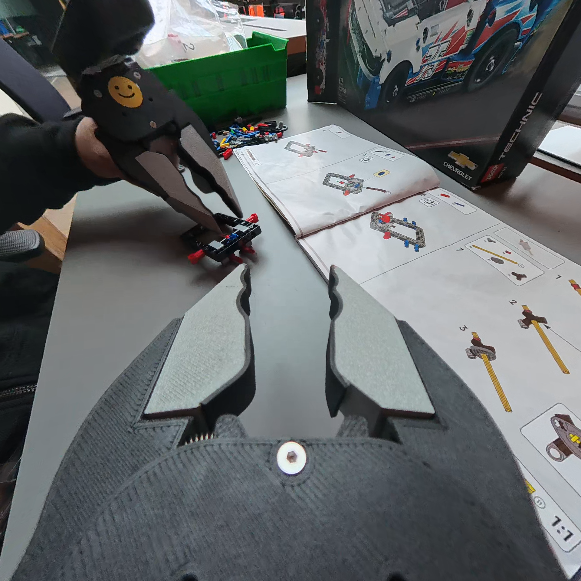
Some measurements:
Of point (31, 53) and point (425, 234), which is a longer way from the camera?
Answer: Farther: point (31, 53)
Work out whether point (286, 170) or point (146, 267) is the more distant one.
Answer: I'd go with point (286, 170).
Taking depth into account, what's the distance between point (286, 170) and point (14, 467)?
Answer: Roughly 40.8 cm.
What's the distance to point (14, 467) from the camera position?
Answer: Somewhere near 17.9 cm.
